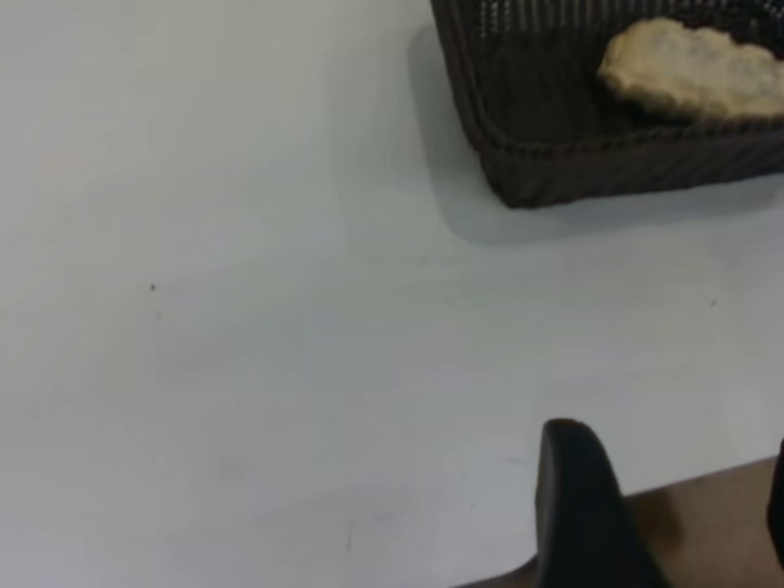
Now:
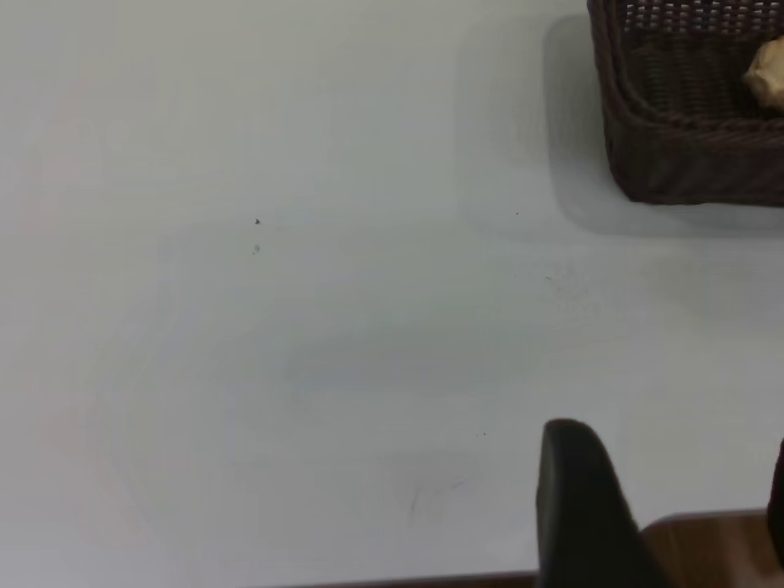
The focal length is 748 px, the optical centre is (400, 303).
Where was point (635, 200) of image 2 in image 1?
[514, 206]
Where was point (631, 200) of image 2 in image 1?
[510, 207]
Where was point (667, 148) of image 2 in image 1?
[531, 172]
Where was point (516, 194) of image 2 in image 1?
[403, 218]
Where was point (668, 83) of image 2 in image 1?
[529, 85]
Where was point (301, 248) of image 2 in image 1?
[205, 307]
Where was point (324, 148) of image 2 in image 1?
[210, 200]
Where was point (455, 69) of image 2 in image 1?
[326, 96]
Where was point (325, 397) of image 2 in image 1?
[253, 454]
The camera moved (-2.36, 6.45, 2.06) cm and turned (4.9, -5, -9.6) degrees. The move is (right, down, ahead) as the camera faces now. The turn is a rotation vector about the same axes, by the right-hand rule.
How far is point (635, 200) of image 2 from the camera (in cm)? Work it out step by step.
In image 1: (514, 206)
Lens distortion: small
Without the rotation = (514, 206) rotated by (-4.9, 5, 9.6) degrees = (590, 295)
Parallax in y = 295 − 200 = 95 px
Pixels from centre = 295 − 303 = -8 px
Depth = (focal length × move down − pixels from centre × move ahead) ÷ parallax = (748 × 6.45 − (-8) × 2.06) ÷ 95 = (4824.6 − (-16.48)) ÷ 95 = 4841.08 ÷ 95 = 51.0 cm
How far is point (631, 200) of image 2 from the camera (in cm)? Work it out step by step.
In image 1: (510, 207)
Lens distortion: small
Without the rotation = (510, 207) rotated by (-4.9, 5, 9.6) degrees = (586, 295)
Parallax in y = 295 − 200 = 95 px
Pixels from centre = 295 − 303 = -8 px
Depth = (focal length × move down − pixels from centre × move ahead) ÷ parallax = (748 × 6.45 − (-8) × 2.06) ÷ 95 = (4824.6 − (-16.48)) ÷ 95 = 4841.08 ÷ 95 = 51.0 cm
